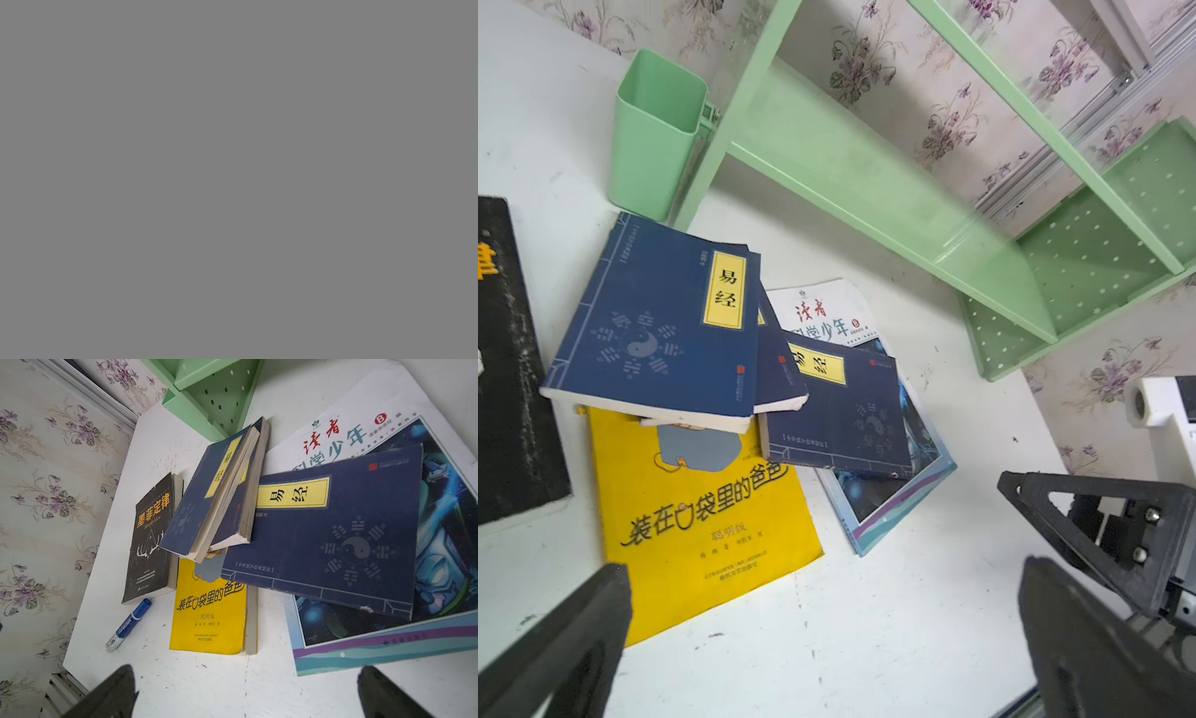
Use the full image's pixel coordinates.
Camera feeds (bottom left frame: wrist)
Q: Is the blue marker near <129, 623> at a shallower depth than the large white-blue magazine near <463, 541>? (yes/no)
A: no
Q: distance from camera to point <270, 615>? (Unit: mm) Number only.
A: 253
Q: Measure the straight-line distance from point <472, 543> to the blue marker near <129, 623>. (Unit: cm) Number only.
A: 45.6
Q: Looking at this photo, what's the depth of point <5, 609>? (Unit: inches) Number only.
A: 21.7
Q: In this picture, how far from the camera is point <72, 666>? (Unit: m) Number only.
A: 0.531
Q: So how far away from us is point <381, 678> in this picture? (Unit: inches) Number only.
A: 3.0
